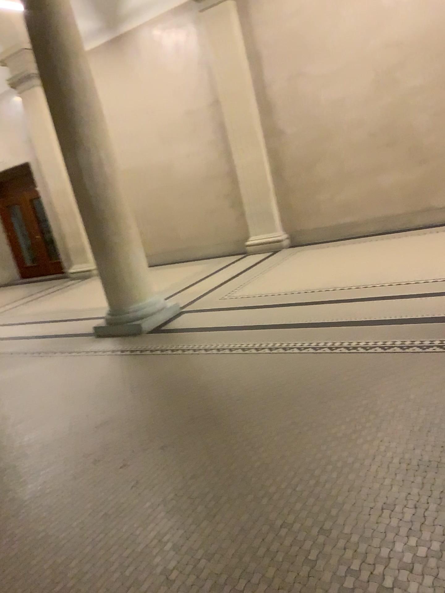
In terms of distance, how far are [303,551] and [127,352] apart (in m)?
3.09

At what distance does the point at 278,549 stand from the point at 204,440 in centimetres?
97

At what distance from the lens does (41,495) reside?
102 inches

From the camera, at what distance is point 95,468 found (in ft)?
8.96

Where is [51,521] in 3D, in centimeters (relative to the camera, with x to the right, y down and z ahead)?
(-81, 110, 235)

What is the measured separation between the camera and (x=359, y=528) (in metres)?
1.86

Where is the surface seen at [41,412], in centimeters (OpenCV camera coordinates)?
(-135, 92, 371)

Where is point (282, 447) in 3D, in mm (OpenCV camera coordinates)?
(312, 800, 2514)

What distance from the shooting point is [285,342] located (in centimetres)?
397

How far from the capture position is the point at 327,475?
221cm

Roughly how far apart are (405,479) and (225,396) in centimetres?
141

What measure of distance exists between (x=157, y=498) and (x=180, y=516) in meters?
0.21

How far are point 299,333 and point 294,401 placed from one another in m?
1.18

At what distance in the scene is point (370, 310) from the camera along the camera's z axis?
13.8 ft

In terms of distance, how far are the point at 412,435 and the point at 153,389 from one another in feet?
6.28

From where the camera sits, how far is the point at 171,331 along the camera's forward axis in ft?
16.2

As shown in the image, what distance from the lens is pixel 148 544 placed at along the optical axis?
2035mm

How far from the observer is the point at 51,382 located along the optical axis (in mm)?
4328
